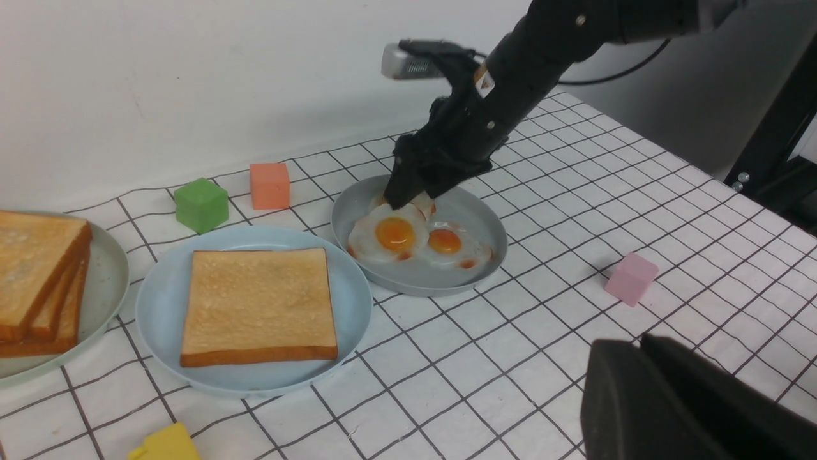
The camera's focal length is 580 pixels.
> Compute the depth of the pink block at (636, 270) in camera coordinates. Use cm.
61.7 cm
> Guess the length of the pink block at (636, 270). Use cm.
5.3 cm
